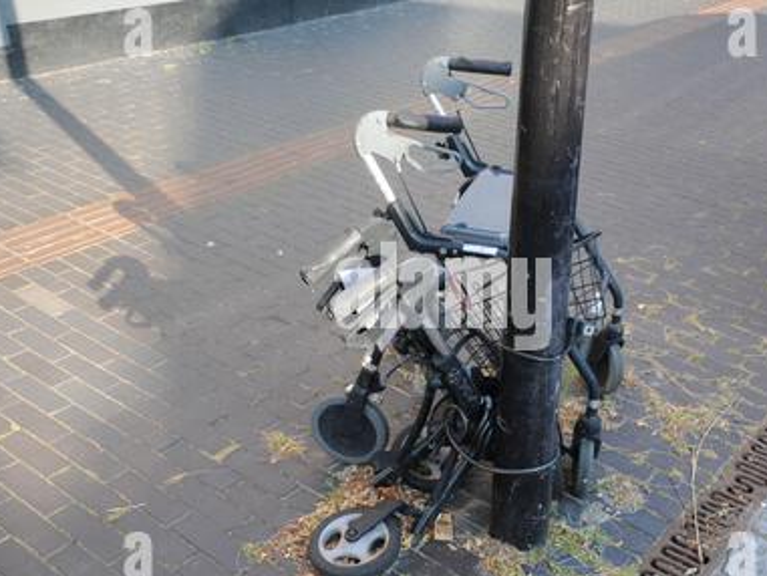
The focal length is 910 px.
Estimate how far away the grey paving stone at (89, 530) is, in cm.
353.3
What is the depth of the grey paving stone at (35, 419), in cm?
412.9
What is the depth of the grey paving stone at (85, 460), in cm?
392.6
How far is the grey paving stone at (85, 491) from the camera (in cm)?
374.2
